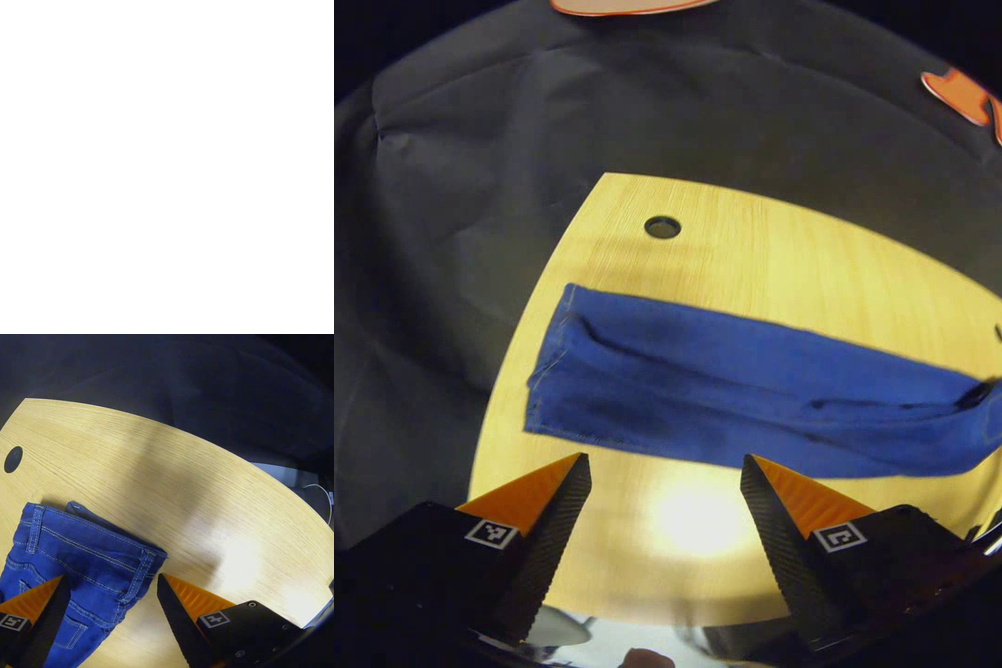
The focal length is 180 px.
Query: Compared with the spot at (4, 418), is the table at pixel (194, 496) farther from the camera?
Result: nope
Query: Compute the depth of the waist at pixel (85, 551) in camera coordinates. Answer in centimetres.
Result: It's about 14.0cm away.
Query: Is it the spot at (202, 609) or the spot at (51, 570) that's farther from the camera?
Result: The spot at (51, 570) is further.
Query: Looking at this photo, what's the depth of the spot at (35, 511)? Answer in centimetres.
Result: It's 14.0cm away.
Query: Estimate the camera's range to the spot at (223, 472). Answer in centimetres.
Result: The camera is 16.3cm from the spot at (223, 472).
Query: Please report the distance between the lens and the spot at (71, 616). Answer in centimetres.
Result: It's roughly 12.7cm from the lens.
